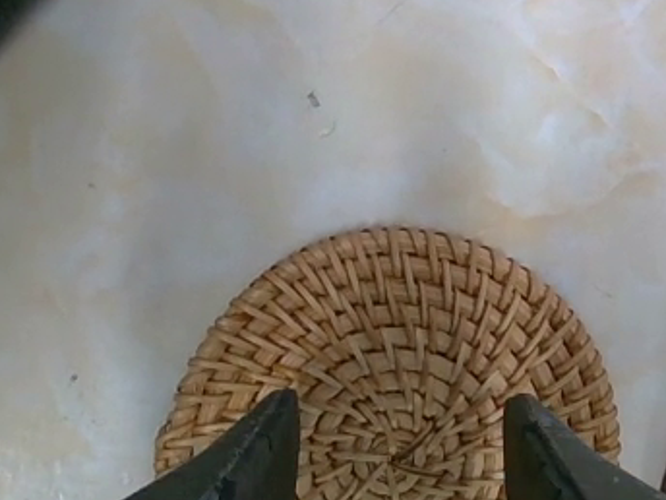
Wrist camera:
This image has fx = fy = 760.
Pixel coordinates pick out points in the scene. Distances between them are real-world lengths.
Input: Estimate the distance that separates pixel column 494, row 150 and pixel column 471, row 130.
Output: About 0.7 centimeters
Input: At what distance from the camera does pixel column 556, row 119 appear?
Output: About 16.9 centimeters
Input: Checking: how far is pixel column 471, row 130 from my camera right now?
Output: About 16.9 centimeters
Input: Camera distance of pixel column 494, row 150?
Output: About 16.8 centimeters
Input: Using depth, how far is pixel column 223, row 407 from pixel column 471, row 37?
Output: About 9.7 centimeters
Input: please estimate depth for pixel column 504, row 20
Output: About 17.1 centimeters
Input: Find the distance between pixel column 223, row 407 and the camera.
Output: About 15.9 centimeters
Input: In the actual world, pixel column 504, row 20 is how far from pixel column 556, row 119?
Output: About 2.5 centimeters
